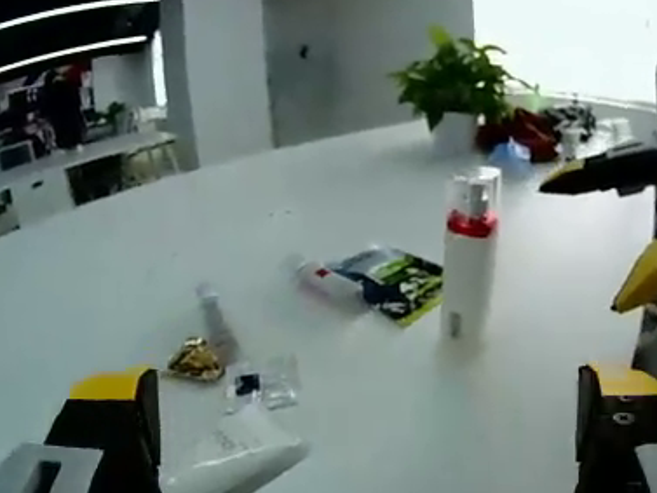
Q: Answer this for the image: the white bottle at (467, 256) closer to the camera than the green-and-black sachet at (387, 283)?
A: Yes
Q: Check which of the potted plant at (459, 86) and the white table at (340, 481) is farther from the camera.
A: The potted plant
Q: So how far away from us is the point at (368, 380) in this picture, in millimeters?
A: Approximately 303 mm
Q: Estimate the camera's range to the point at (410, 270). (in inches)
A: Approximately 17.7 in
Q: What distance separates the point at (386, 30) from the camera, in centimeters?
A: Approximately 243.6 cm
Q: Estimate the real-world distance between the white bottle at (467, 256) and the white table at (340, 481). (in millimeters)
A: Approximately 194 mm
